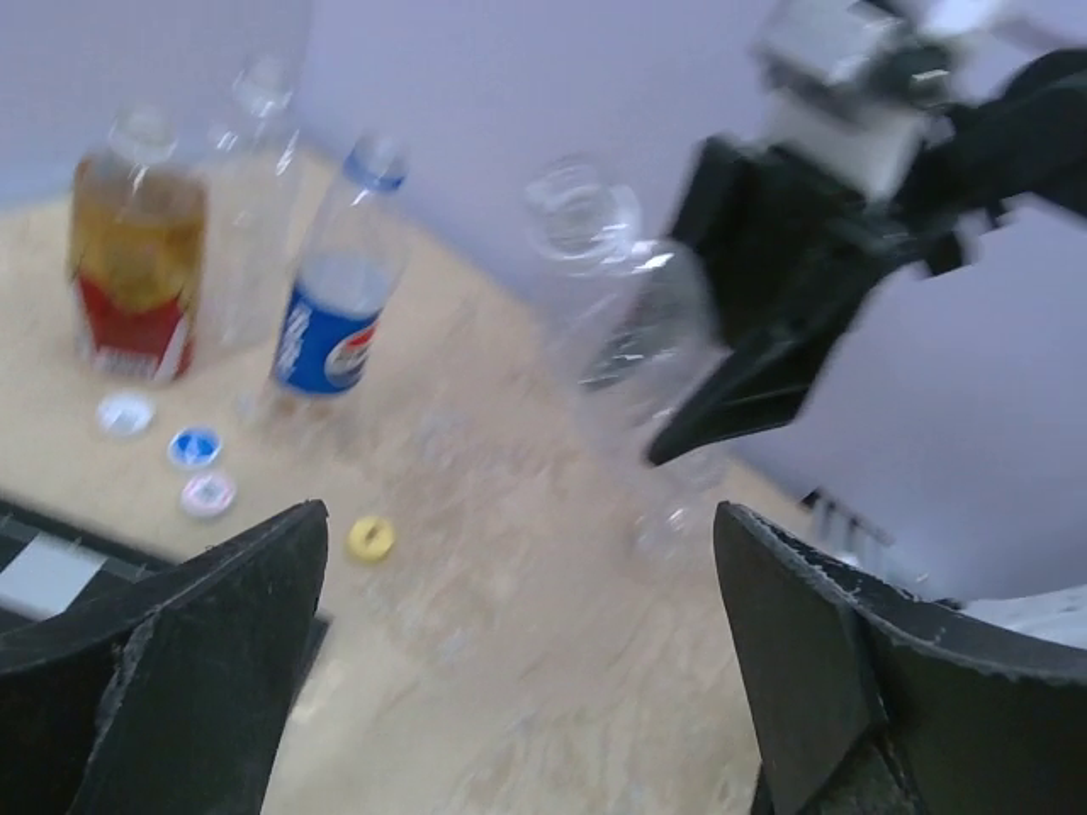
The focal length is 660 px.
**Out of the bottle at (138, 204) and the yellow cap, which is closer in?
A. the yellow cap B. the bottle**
B

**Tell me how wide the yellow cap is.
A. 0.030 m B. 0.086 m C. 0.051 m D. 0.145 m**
A

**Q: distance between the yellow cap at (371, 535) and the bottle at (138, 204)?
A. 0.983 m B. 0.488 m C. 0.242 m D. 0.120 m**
C

